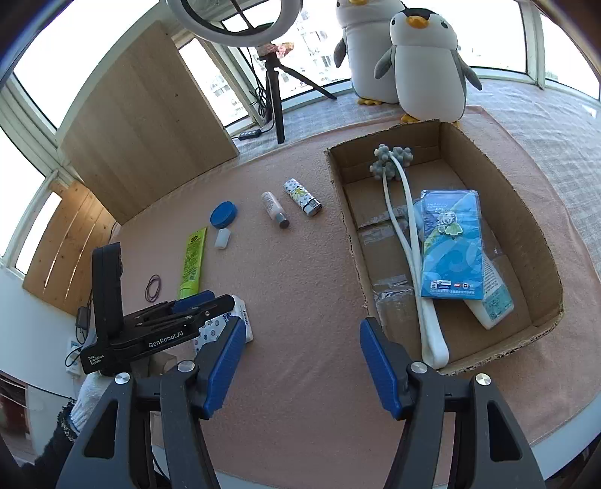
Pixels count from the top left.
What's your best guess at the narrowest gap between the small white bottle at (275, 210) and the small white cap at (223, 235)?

7 cm

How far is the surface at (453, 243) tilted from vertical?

80°

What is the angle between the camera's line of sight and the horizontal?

50°

